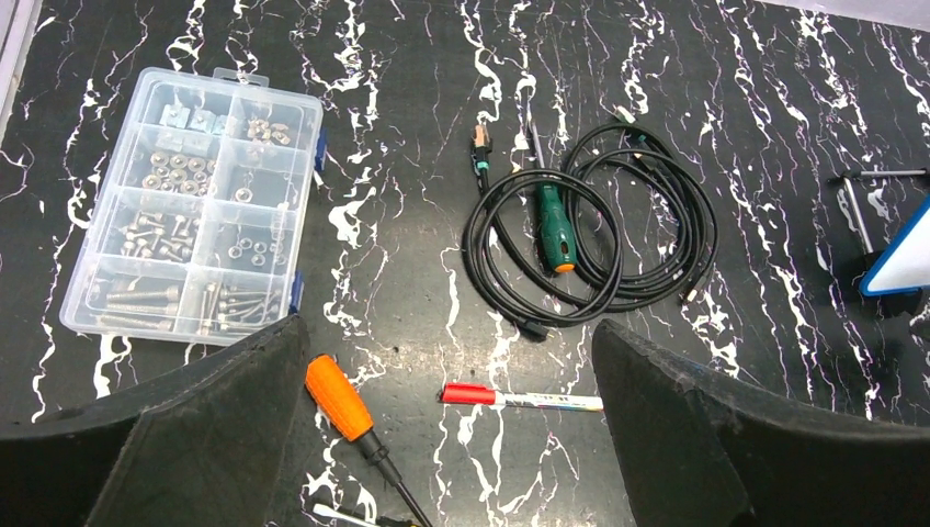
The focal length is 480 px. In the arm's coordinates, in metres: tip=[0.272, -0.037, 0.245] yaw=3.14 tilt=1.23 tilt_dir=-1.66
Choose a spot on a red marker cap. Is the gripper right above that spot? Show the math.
Red marker cap: at (460, 394)
Going straight down, the gripper lands at: (381, 389)
Offset right in the image ~ 0.059 m
Offset up in the image ~ -0.003 m
Image right, in the arm's axes = (cos(yaw), sin(yaw)) = (cos(3.14), sin(3.14)) = (-1.000, 0.002)
Image up, in the arm's axes = (-sin(yaw), cos(yaw)) = (-0.002, -1.000)
Move = offset right * image right + offset up * image up = 0.059 * (-1.000, 0.002) + (-0.003) * (-0.002, -1.000) = (-0.059, 0.003) m
Goal = tip + move = (0.272, -0.037) + (-0.059, 0.003) = (0.213, -0.034) m
Length of the move = sqrt((-0.059)**2 + 0.003**2) = 0.059 m
Lined up (within 0.02 m)? 0.059 >= 0.02, so no
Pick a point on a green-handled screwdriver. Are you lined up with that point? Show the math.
Green-handled screwdriver: at (556, 231)
Going straight down, the gripper lands at: (381, 389)
Offset right in the image ~ 0.141 m
Offset up in the image ~ 0.134 m
Image right, in the arm's axes = (cos(yaw), sin(yaw)) = (cos(3.14), sin(3.14)) = (-1.000, 0.002)
Image up, in the arm's axes = (-sin(yaw), cos(yaw)) = (-0.002, -1.000)
Move = offset right * image right + offset up * image up = 0.141 * (-1.000, 0.002) + 0.134 * (-0.002, -1.000) = (-0.141, -0.134) m
Goal = tip + move = (0.272, -0.037) + (-0.141, -0.134) = (0.131, -0.171) m
Length of the move = sqrt((-0.141)**2 + (-0.134)**2) = 0.195 m
Lined up (within 0.02 m)? 0.195 >= 0.02, so no
